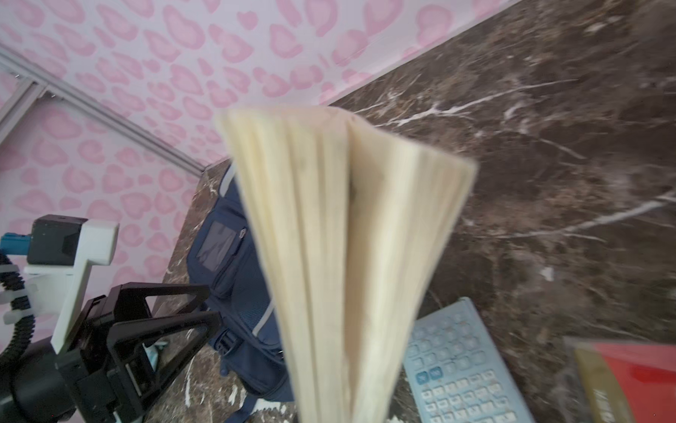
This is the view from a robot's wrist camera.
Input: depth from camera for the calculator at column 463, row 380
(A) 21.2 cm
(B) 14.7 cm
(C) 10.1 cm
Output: (A)
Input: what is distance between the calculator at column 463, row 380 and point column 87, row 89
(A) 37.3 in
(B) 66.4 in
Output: (A)
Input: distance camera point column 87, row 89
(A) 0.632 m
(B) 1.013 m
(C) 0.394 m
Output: (A)
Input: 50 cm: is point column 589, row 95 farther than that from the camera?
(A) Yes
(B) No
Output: (B)
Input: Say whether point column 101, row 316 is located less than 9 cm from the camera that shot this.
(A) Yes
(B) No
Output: (B)
